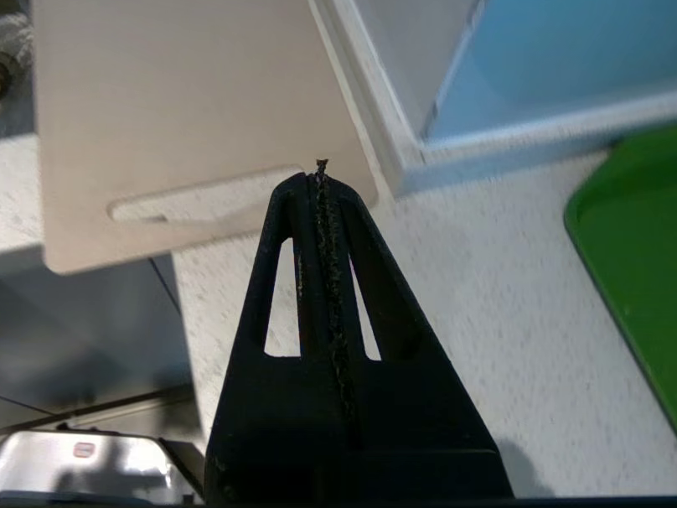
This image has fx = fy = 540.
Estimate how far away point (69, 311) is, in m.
0.529
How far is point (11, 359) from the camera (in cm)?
62.3
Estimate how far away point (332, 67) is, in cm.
44.3
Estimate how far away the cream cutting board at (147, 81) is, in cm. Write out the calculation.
Physical span ~ 24.5 cm
Endpoints: (36, 106), (323, 44)
Span in the image = sqrt((323 - 36)**2 + (106 - 44)**2) = 294 px
Distance = focal length * physical span / span in the image = 540 * 24.5 / 294 = 45.0 cm
